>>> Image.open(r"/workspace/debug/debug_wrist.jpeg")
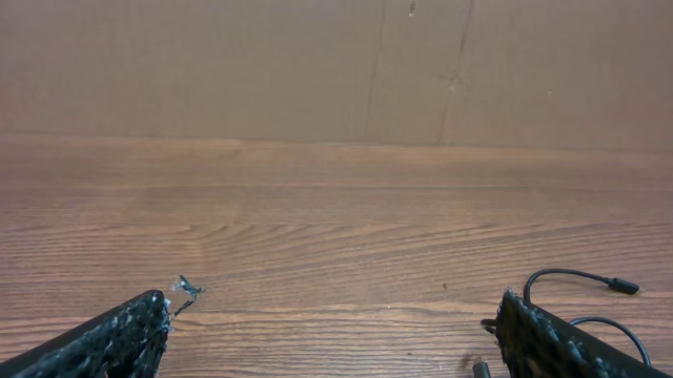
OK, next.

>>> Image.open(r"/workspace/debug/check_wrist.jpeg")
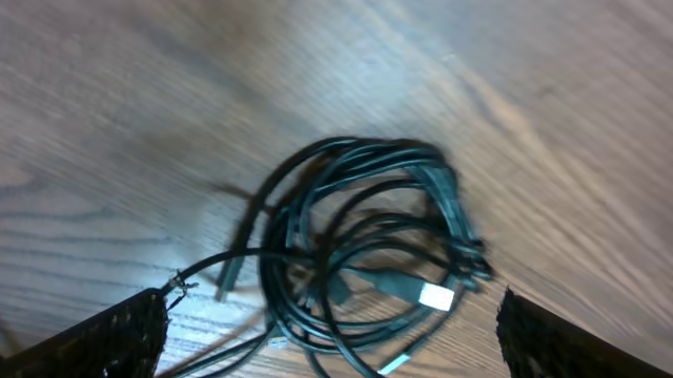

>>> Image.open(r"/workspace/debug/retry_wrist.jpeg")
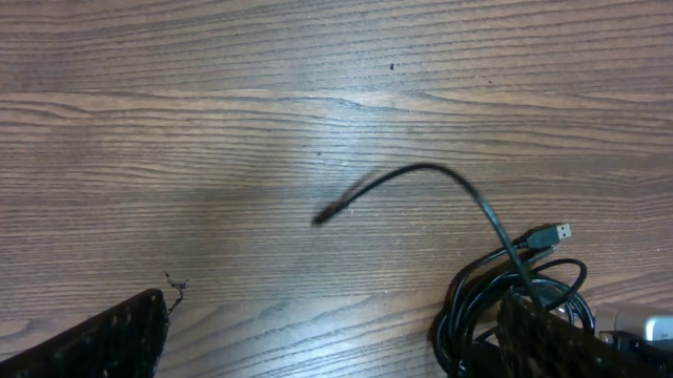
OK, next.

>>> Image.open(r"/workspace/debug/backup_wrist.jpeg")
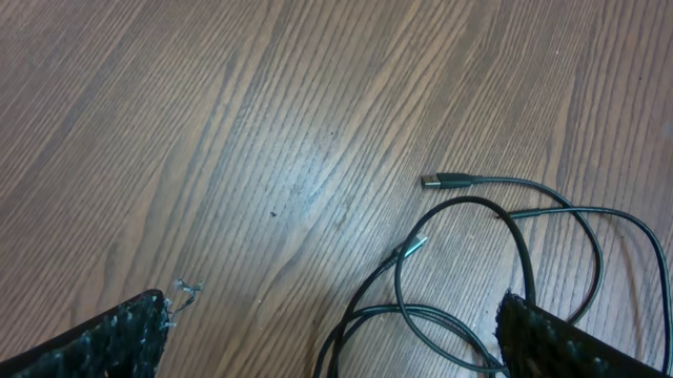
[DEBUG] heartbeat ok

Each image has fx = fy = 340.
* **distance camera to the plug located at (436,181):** 28.4 cm.
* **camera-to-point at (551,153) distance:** 29.6 cm.
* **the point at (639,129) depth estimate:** 30.5 cm.
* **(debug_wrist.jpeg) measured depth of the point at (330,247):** 37.3 cm.
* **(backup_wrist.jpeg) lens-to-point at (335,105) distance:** 29.5 cm.
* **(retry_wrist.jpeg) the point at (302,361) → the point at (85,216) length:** 19.8 cm.
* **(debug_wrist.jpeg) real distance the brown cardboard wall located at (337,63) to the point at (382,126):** 14.0 cm.
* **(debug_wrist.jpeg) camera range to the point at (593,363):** 6.2 cm.
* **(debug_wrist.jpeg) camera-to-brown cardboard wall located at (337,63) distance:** 56.6 cm.
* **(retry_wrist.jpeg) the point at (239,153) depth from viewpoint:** 25.5 cm.
